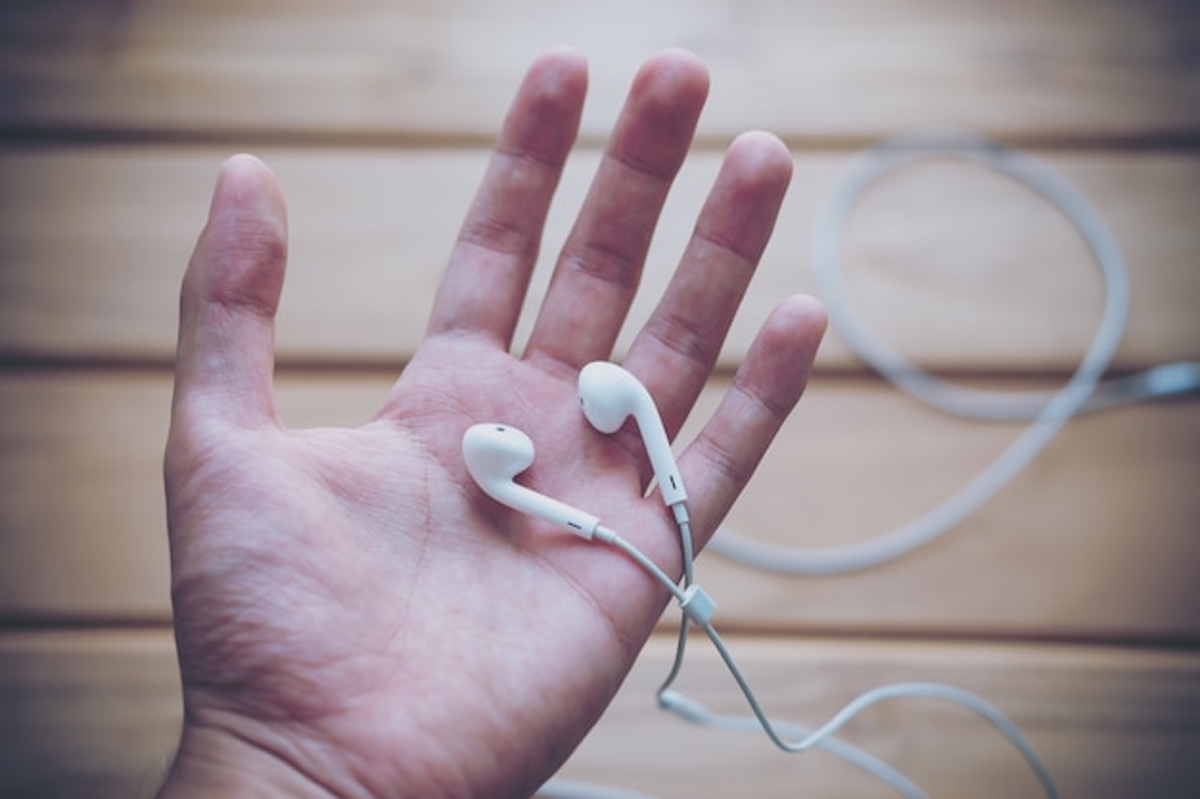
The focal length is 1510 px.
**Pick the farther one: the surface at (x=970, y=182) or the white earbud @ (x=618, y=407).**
surface at (x=970, y=182)

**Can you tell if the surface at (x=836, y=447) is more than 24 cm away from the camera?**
Yep.

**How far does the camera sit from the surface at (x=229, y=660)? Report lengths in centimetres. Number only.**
31

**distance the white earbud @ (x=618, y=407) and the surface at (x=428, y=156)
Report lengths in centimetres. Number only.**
16

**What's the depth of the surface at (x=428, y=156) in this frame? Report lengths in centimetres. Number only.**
46

